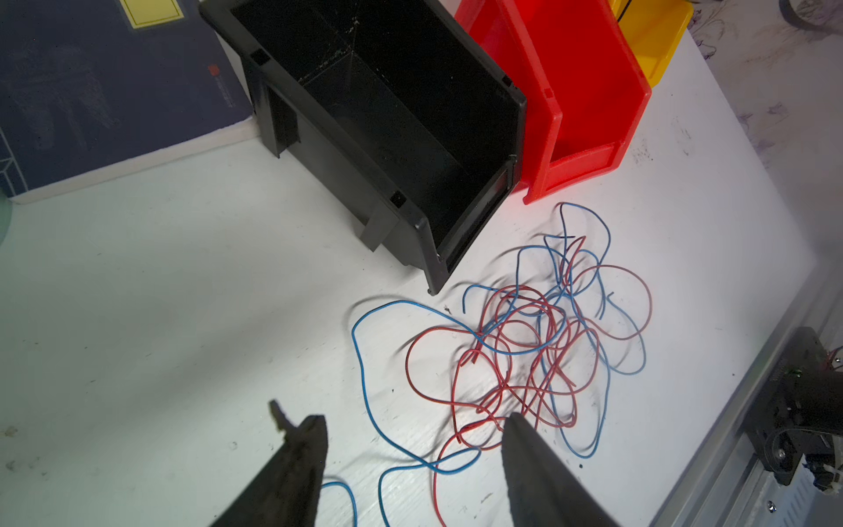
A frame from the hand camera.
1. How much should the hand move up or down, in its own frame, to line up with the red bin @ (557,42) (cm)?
13.4 centimetres up.
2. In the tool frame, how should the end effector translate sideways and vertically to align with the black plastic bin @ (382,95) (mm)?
28 millimetres left, 91 millimetres up.
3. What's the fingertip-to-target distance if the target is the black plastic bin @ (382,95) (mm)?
Around 232 millimetres.
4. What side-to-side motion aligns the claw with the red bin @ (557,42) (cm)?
13.7 centimetres right.
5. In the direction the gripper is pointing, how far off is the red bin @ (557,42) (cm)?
Around 28.0 centimetres.
